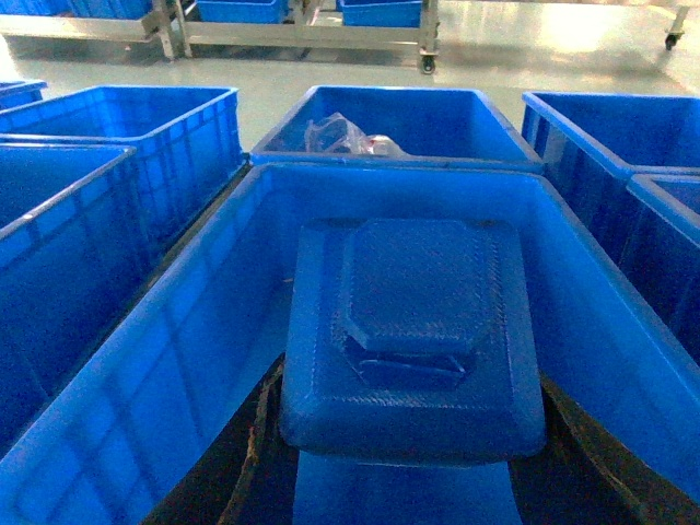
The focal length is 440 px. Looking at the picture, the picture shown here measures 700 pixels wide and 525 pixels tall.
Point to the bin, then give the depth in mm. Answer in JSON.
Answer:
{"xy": [165, 362], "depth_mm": 286}

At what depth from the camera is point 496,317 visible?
74mm

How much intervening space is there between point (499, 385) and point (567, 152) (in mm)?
713

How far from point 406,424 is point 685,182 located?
1.811ft

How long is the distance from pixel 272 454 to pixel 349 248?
0.121 feet

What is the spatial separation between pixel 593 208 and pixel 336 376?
0.613 m

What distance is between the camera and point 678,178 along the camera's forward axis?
0.481m

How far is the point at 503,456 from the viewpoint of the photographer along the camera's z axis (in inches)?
2.87

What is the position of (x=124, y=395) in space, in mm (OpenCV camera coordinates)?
(-129, 67, 242)

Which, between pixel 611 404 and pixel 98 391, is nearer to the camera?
pixel 98 391

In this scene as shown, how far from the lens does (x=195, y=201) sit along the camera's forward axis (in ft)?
2.541

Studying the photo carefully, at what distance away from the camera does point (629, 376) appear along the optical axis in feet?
0.904

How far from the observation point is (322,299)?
7.6 centimetres

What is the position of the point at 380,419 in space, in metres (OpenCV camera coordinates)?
(0.003, 0.023, 0.069)

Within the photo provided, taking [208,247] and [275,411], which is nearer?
[275,411]

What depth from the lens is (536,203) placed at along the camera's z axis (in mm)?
467

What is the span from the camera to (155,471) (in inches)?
10.84
